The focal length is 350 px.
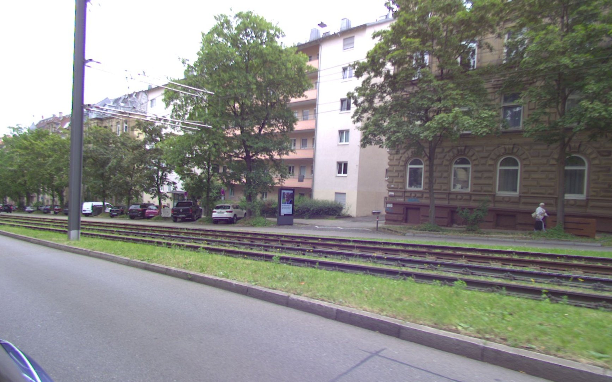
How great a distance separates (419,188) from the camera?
24.5 metres

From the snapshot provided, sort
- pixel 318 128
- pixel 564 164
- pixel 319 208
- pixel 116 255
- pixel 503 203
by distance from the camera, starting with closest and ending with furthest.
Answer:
pixel 116 255
pixel 564 164
pixel 503 203
pixel 319 208
pixel 318 128

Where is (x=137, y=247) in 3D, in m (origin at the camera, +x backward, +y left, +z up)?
(-10.67, 5.07, -1.66)

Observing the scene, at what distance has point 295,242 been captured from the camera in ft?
39.9

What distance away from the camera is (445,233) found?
17954mm

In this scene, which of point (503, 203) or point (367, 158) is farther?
point (367, 158)

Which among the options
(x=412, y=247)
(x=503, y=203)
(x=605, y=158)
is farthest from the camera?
(x=503, y=203)

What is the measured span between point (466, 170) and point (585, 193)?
9098 millimetres

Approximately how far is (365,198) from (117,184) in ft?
88.6

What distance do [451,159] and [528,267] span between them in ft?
49.8

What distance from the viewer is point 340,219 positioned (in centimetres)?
2887

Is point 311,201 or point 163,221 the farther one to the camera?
point 163,221

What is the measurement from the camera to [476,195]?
21.1 metres

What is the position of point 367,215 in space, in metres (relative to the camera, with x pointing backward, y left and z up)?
(-31.51, -5.59, -2.16)

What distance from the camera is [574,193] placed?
18.1 meters

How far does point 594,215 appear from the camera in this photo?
56.7 ft

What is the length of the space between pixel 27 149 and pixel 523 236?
61087 millimetres

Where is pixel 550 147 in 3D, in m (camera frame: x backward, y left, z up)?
(-18.68, -13.13, 2.28)

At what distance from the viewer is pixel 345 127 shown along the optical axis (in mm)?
31141

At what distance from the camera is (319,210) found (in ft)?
96.5

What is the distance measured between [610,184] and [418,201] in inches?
386

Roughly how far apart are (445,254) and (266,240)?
24.0 feet
